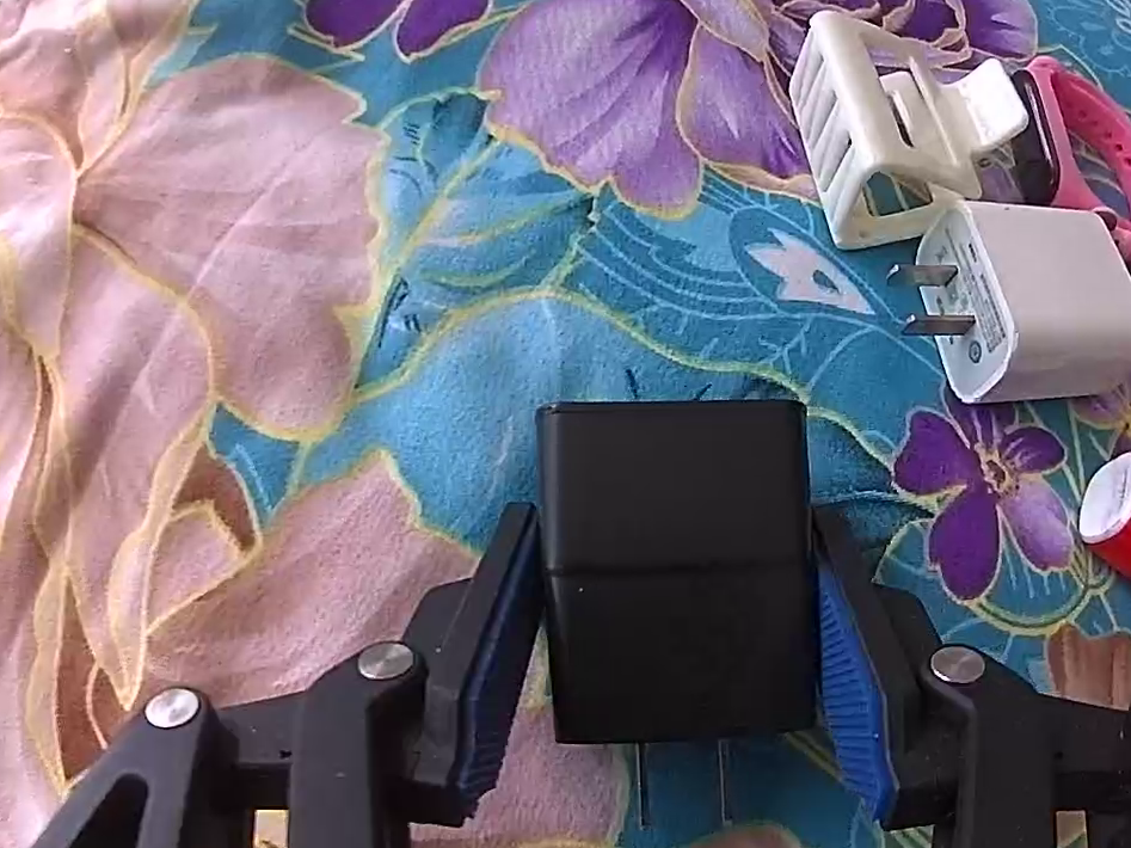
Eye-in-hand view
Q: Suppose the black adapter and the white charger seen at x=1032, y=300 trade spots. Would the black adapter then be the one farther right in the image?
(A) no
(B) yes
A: (B)
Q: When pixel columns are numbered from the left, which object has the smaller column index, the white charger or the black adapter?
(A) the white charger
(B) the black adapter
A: (B)
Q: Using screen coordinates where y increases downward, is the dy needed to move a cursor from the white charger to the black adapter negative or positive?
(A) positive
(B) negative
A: (A)
